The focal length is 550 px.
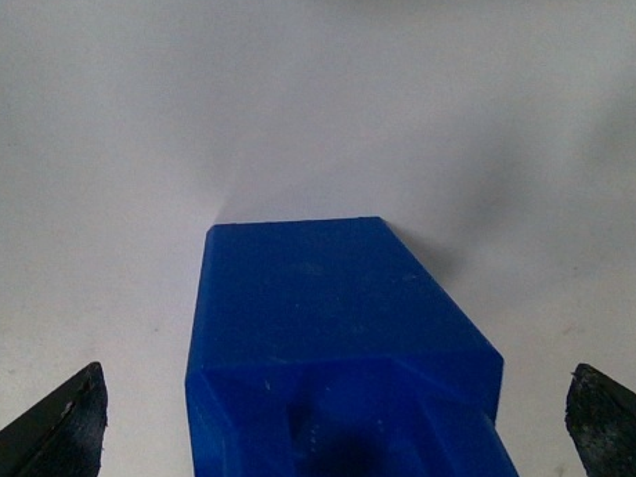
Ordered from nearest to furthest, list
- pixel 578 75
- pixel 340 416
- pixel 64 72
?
pixel 340 416, pixel 64 72, pixel 578 75

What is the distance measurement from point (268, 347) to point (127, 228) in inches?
2.71

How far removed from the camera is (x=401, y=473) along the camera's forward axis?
7.3 centimetres

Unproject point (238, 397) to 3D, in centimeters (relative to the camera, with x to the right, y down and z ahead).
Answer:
(-1.0, 2.0, 6.8)

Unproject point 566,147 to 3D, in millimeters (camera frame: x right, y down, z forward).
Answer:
(62, -23, 144)

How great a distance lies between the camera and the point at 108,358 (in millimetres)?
139

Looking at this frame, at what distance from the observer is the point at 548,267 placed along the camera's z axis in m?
0.15

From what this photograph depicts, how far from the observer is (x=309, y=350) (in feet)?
0.25

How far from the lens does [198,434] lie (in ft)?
0.24

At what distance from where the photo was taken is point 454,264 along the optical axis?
0.15 meters

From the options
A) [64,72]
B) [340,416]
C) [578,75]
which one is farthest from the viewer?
[578,75]

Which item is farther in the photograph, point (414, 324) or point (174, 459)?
point (174, 459)

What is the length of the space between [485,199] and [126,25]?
0.312 feet

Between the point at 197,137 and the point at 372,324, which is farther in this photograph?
the point at 197,137

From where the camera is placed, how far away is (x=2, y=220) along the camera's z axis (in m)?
0.12

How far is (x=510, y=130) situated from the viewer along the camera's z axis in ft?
0.46

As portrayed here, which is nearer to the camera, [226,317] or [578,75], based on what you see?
[226,317]

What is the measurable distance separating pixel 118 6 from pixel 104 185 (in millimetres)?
39

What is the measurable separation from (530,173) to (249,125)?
72 mm

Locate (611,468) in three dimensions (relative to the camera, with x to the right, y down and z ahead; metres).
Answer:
(0.047, 0.037, 0.090)

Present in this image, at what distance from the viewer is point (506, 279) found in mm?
152

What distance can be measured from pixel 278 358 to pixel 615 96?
11.7 centimetres

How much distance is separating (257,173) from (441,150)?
4.5cm
